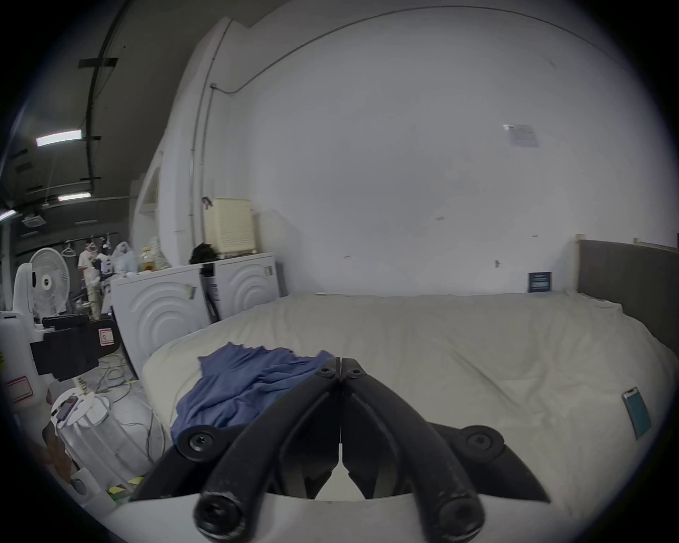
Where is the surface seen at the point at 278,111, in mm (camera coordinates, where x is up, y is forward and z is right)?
(1570, 1499, -597)

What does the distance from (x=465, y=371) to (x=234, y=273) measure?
1332 millimetres

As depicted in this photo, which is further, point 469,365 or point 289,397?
point 469,365

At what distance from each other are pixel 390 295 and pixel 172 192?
7.400ft

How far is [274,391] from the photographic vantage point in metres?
0.416

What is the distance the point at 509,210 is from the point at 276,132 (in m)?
1.980

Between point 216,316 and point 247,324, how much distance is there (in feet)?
1.386

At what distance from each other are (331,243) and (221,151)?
1.881m

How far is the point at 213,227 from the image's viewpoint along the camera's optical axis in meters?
1.386

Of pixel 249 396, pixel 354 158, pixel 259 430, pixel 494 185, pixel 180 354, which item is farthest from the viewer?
pixel 354 158

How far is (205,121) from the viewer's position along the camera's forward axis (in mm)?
1585

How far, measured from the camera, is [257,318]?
0.988 m

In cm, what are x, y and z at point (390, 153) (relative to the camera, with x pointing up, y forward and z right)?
(76.8, 114.2, 33.5)

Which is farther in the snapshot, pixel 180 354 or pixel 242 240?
pixel 242 240

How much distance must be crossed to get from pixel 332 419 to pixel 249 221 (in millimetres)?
1810

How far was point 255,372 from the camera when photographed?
1.540ft

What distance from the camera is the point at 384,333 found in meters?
0.706

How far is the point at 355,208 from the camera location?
132.6cm

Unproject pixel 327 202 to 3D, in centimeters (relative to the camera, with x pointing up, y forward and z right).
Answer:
(50.9, 142.1, -8.8)

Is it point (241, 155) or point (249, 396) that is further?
point (241, 155)

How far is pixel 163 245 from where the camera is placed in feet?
5.331

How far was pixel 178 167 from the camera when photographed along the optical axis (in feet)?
4.765

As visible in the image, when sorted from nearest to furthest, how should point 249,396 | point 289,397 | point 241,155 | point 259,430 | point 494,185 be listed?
point 259,430
point 289,397
point 249,396
point 494,185
point 241,155
